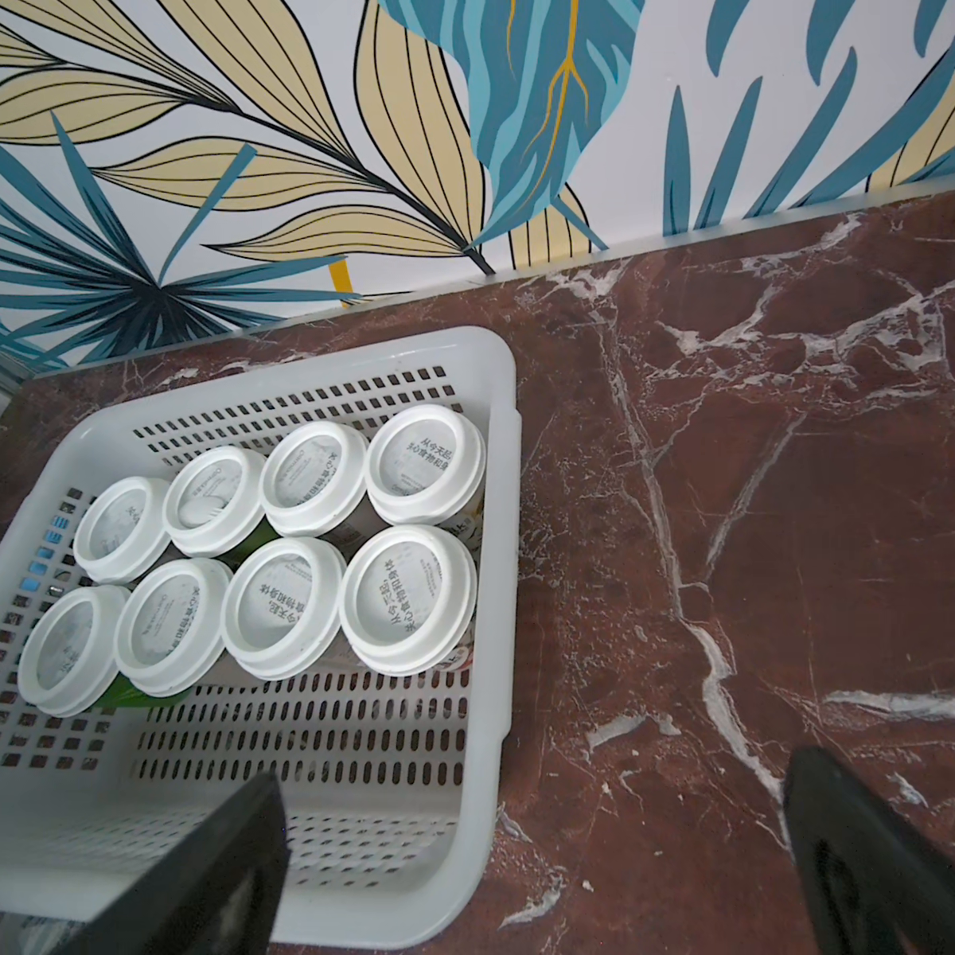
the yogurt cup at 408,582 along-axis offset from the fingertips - 163mm.
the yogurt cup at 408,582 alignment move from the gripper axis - 69mm left, then 87mm down.
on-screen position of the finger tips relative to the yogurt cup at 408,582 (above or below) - Below.
